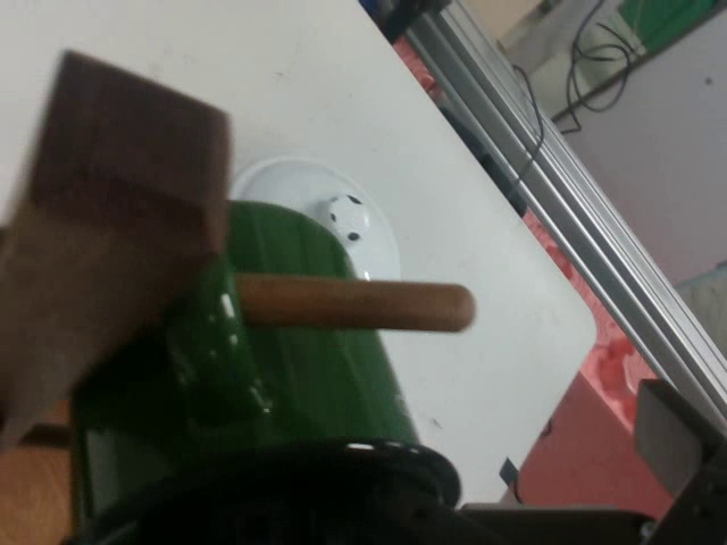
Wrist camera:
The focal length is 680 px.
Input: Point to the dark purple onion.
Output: Not in view
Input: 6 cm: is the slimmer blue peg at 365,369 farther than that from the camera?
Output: No slimmer blue peg visible
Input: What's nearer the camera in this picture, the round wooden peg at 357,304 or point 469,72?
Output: round wooden peg at 357,304
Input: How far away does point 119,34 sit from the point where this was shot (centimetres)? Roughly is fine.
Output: 47
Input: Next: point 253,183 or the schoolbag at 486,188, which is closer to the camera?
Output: Schoolbag not found
